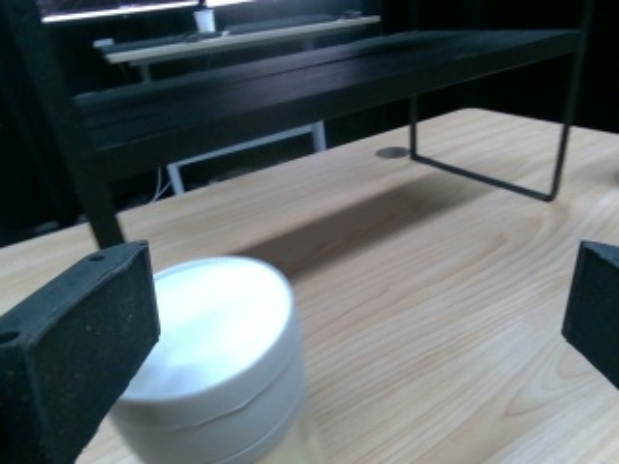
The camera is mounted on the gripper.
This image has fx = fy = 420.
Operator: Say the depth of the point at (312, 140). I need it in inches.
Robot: It's roughly 84.8 inches from the lens.
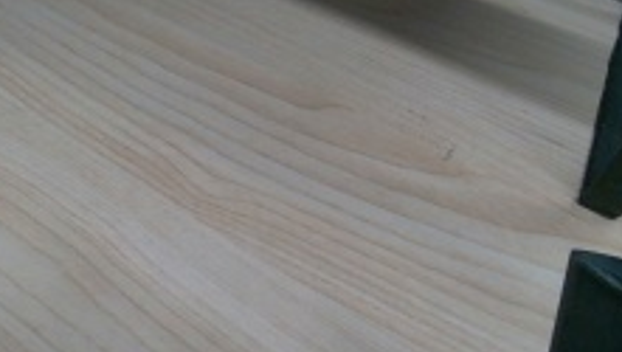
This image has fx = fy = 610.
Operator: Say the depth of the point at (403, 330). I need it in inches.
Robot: It's roughly 6.1 inches from the lens.
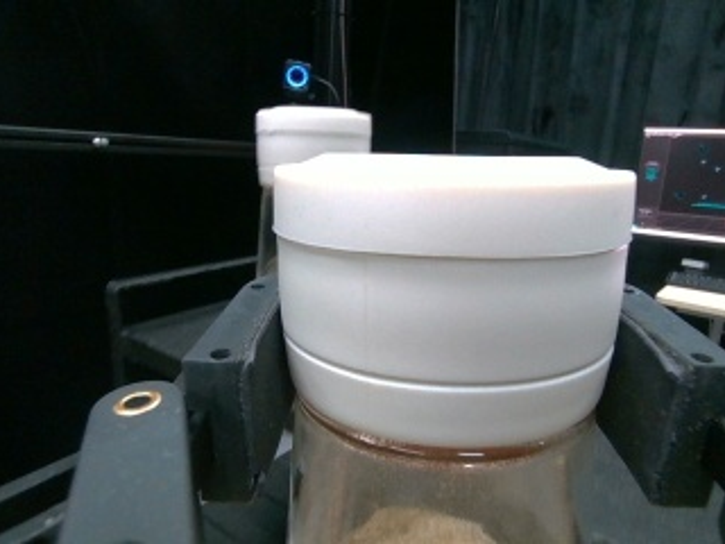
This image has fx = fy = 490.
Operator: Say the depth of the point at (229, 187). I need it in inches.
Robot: It's roughly 48.3 inches from the lens.
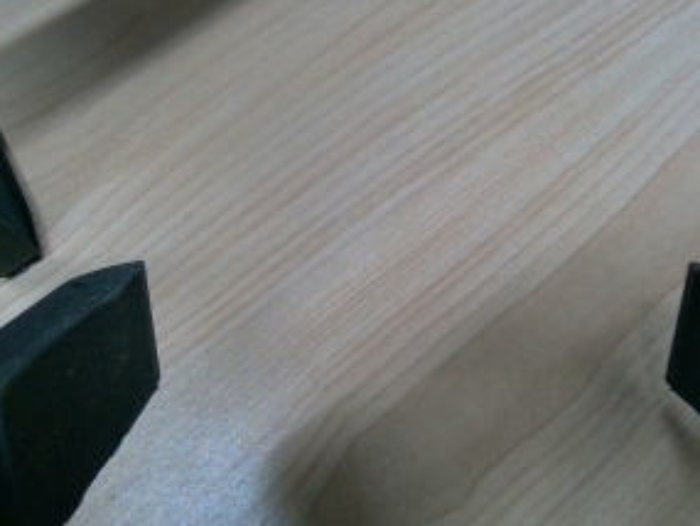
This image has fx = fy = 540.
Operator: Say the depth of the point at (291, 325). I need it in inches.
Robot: It's roughly 9.2 inches from the lens.
